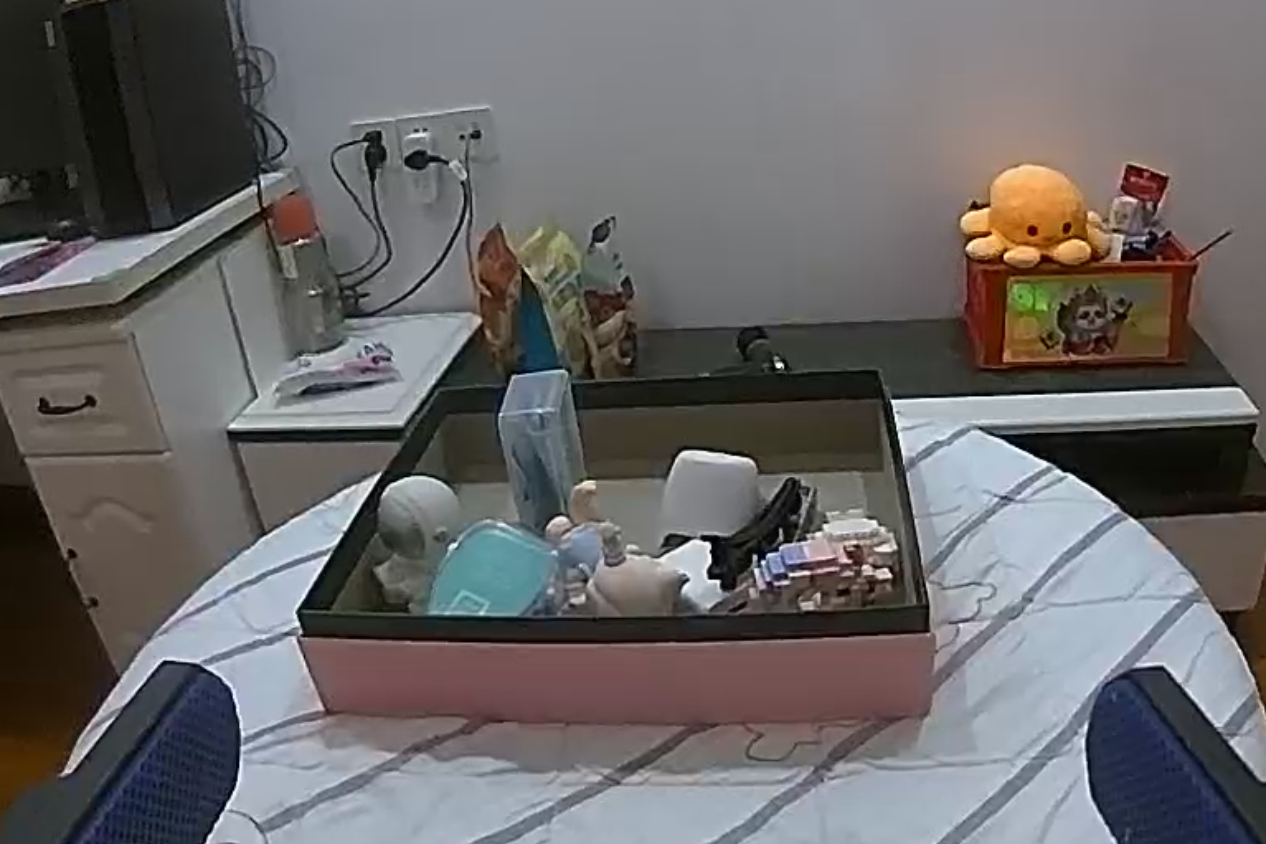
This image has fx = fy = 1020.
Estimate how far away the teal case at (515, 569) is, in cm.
47.1
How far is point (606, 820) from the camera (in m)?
0.38
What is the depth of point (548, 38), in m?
1.50
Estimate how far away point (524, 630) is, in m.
0.41
